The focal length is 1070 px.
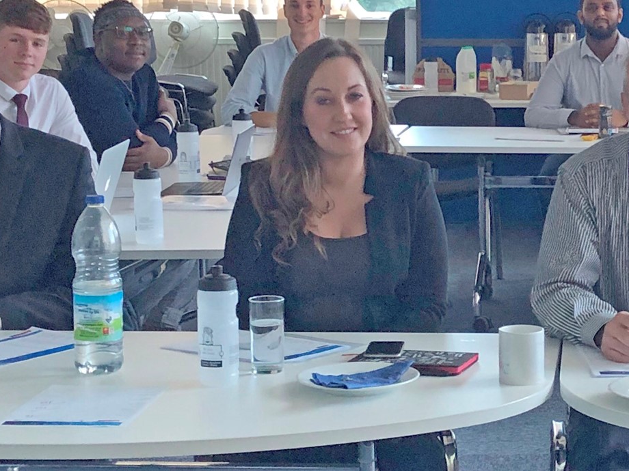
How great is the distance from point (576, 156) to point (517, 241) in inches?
168

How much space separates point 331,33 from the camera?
9019mm

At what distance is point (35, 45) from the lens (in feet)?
12.3

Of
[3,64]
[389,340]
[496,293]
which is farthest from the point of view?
[496,293]

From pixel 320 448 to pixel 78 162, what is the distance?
2.73 ft

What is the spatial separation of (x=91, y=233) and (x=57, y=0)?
22.3 ft

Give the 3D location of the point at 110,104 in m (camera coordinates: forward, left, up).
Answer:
(4.12, 0.79, 0.51)

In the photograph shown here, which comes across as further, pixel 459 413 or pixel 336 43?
pixel 336 43

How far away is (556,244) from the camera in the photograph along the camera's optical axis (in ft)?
7.01

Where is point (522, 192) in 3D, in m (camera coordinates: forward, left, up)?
(6.95, -1.35, 0.28)

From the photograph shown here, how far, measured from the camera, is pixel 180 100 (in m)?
7.14

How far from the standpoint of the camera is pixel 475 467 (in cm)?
298

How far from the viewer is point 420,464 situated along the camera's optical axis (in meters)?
1.97

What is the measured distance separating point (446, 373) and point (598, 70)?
404cm

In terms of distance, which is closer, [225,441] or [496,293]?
[225,441]

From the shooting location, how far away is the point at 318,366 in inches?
70.4

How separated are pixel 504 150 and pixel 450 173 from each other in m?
2.38

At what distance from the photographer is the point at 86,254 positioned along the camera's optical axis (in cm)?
216

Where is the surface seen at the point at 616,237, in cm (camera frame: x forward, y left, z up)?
(213, -60, 0)

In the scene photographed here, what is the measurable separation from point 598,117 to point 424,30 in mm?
2352

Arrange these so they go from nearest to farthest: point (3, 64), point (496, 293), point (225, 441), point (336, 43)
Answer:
point (225, 441) → point (336, 43) → point (3, 64) → point (496, 293)

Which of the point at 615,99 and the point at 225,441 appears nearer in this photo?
the point at 225,441

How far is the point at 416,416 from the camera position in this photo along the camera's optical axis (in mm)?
1514
